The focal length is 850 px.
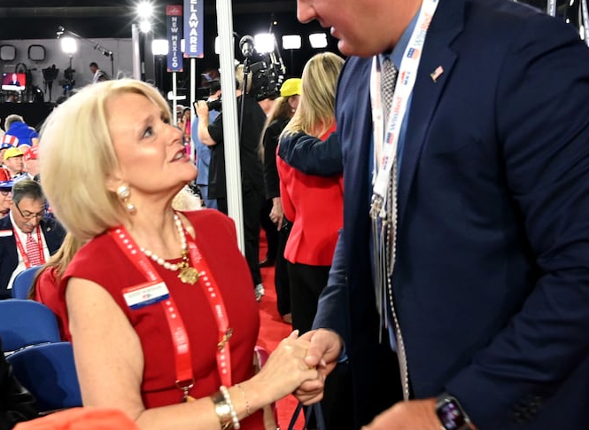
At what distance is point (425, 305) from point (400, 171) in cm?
22

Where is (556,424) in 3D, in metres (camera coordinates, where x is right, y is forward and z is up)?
(0.40, 1.40, -0.32)

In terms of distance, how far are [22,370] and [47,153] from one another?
70.0 inches

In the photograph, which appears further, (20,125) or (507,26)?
(20,125)

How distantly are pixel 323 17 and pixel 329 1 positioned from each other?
0.14 ft

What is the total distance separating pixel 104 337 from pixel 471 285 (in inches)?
26.4

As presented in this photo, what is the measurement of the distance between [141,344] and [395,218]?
0.57m

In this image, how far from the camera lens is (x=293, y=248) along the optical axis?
4077 mm

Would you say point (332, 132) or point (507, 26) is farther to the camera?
point (332, 132)

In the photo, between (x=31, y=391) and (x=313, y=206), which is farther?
(x=313, y=206)

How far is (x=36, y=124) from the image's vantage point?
19404mm

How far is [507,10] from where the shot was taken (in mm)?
1378

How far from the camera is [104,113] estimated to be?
172cm

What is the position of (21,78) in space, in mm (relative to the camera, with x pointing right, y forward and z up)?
(-7948, 23983, 3972)

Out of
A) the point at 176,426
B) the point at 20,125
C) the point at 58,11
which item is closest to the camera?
the point at 176,426

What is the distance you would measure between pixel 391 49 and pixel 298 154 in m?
2.30

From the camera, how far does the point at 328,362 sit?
1660mm

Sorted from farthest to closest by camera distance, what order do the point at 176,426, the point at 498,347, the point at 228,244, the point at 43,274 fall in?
the point at 43,274
the point at 228,244
the point at 176,426
the point at 498,347

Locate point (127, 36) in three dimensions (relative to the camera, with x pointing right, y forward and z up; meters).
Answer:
(-5.08, 25.44, 5.45)

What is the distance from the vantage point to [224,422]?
1.62m

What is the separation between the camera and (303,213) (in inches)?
157

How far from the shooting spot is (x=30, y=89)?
79.2 ft

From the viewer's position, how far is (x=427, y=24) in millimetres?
1409
